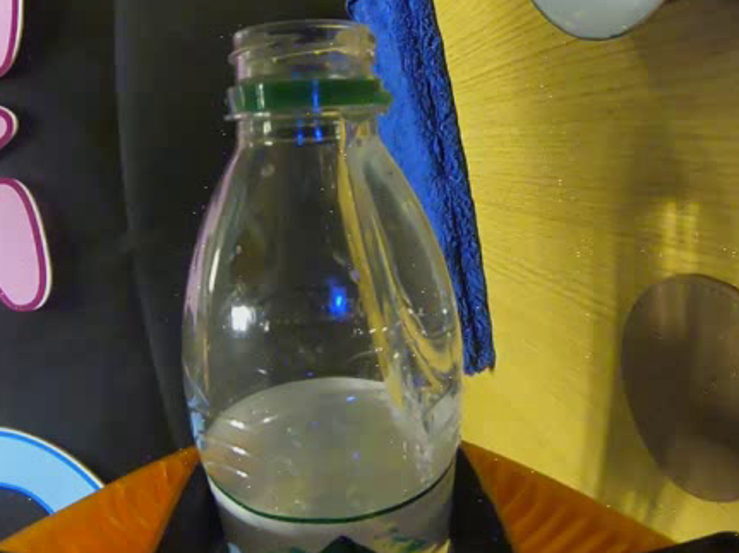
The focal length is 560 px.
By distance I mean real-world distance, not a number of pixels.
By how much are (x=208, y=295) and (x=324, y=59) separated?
0.051 m

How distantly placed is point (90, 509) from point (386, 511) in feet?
0.198

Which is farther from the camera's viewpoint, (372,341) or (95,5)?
(95,5)

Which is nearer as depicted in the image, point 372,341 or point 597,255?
point 372,341

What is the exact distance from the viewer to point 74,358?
383 mm

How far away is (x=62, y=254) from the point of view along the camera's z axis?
1.210ft

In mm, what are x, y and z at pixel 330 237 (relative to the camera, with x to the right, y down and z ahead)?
(-6, -7, 88)

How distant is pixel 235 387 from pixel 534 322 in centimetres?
22.7

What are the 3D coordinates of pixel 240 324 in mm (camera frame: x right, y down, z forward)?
(-21, 9, 89)

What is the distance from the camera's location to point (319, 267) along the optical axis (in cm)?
8.8

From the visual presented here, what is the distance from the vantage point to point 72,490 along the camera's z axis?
1.284 ft

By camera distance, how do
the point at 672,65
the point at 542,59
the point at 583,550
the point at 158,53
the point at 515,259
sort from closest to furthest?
the point at 583,550 → the point at 672,65 → the point at 542,59 → the point at 515,259 → the point at 158,53

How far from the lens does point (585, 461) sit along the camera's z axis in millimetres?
249

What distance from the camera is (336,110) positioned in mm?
87

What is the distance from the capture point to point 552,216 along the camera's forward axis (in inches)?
9.80

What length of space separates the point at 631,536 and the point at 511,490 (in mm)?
32

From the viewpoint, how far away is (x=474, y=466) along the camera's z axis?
0.401 ft

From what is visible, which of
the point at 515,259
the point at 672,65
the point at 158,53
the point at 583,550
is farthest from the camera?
the point at 158,53

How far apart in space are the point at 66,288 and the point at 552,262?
1.113 feet

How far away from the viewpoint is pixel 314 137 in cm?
8.8

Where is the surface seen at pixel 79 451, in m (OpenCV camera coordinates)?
(-0.234, 0.176, 0.393)

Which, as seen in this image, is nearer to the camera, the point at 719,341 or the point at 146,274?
the point at 719,341

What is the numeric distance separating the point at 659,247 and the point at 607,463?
0.403 ft
